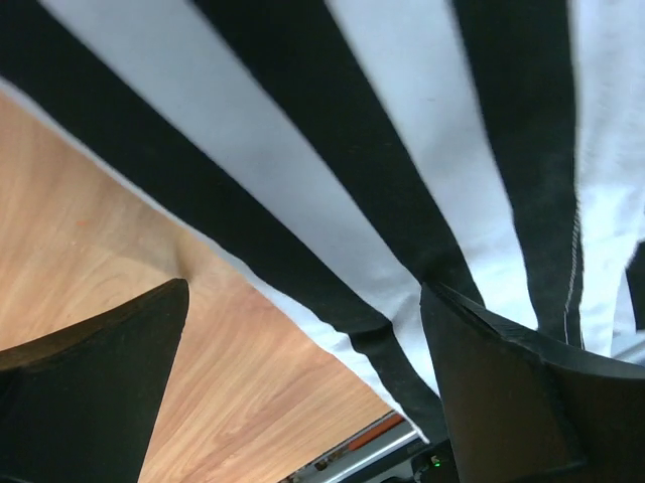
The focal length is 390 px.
The distance from the camera to pixel (x=287, y=392) is 21.7 centimetres.
The distance from the camera to the black-and-white striped cloth at (x=403, y=151) is 10.1 centimetres.
The distance from the camera to pixel (x=27, y=175) is 11.9 centimetres.
The distance from the camera to pixel (x=105, y=369) is 9.4 centimetres.
The distance from the camera to pixel (x=641, y=309) is 17.5 centimetres.
The distance from the camera to pixel (x=630, y=277) is 15.6 centimetres.
Pixel (x=641, y=372) has a depth from the camera of 6.5 centimetres.
